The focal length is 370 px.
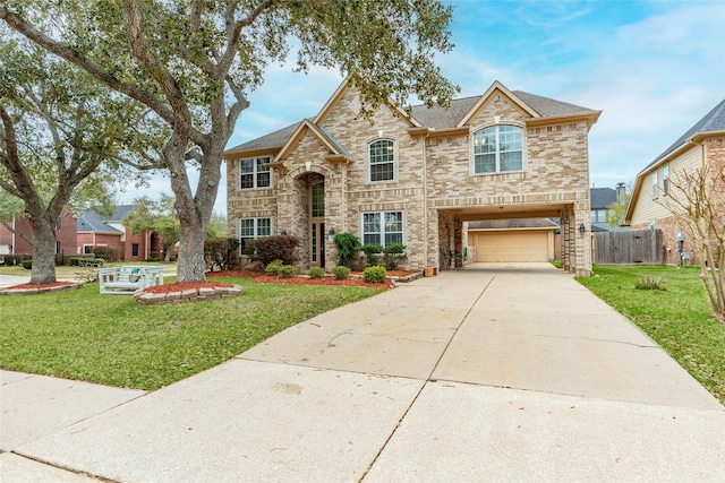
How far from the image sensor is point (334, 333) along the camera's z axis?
5789 mm

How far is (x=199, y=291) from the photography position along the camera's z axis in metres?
8.62

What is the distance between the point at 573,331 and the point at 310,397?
168 inches

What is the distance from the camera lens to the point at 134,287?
10648 mm

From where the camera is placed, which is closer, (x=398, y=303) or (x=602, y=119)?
(x=398, y=303)

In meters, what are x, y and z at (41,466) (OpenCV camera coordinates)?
(-2.02, 1.42, 2.36)

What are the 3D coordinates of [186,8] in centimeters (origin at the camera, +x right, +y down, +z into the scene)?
(-451, -597, 957)

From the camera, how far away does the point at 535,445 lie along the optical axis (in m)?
2.52

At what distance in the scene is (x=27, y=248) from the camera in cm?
3400

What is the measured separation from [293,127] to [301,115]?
2.42 m

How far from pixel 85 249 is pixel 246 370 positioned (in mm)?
42546

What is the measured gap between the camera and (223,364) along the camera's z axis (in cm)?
435

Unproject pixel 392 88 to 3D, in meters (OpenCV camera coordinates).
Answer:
(0.65, -3.34, 8.16)

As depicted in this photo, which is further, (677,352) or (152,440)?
(677,352)

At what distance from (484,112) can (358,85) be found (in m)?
8.54

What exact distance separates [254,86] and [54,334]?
902cm

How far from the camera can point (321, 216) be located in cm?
1731

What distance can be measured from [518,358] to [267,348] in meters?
3.15

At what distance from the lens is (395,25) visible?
7.60 m

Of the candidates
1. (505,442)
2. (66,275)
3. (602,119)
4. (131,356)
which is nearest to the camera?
(505,442)

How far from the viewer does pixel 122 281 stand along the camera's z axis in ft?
35.4

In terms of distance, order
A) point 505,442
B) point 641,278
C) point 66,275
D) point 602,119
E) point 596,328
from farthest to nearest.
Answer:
1. point 66,275
2. point 602,119
3. point 641,278
4. point 596,328
5. point 505,442

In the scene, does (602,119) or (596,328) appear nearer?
(596,328)
